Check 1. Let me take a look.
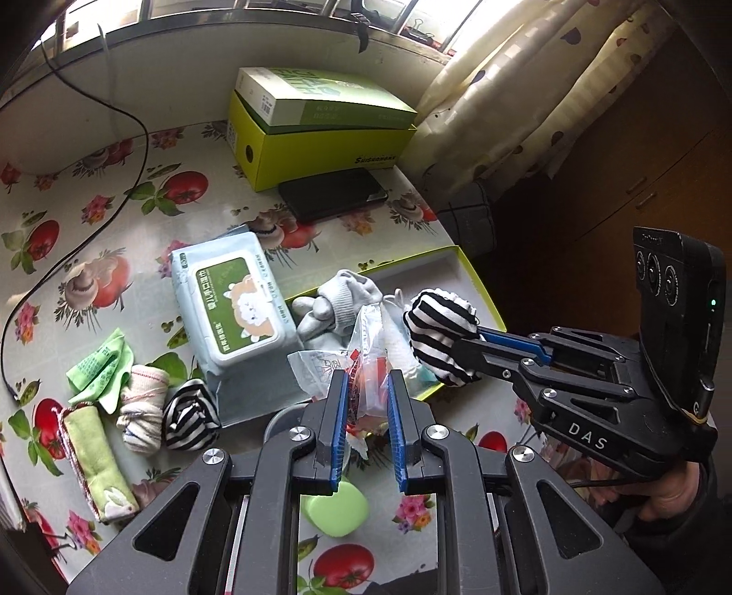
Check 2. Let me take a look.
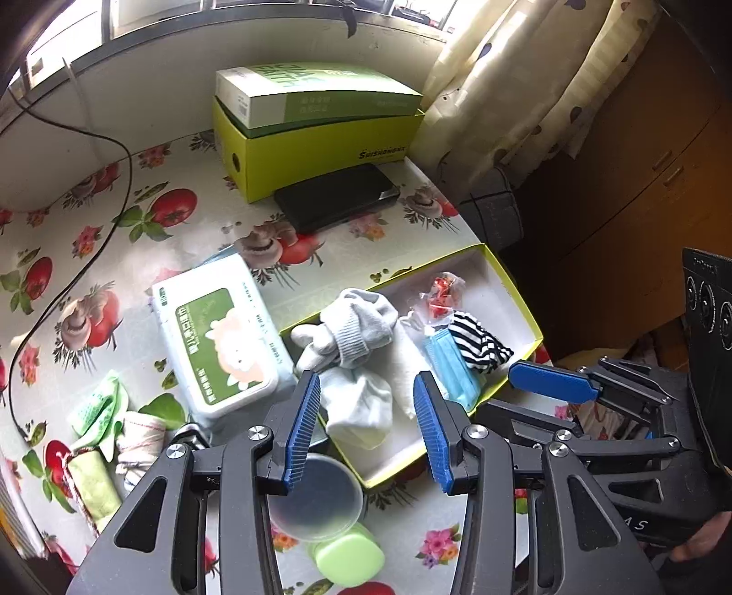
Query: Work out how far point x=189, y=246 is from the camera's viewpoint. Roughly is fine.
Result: approx. 27 cm
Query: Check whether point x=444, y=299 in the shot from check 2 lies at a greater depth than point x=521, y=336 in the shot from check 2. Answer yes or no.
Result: no
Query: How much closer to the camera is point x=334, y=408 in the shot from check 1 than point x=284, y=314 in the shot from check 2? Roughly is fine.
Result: 18 cm
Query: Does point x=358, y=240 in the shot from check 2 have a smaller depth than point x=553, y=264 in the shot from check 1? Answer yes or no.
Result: yes
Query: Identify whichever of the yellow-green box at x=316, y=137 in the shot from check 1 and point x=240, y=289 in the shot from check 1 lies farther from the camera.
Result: the yellow-green box at x=316, y=137 in the shot from check 1
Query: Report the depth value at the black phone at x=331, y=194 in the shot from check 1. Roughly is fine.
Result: approx. 38 cm
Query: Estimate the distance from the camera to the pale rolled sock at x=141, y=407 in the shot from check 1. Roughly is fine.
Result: approx. 17 cm
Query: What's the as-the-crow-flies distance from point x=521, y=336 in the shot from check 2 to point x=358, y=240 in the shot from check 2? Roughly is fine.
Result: approx. 25 cm
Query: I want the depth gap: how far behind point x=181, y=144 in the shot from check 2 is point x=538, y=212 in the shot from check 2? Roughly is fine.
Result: approx. 49 cm
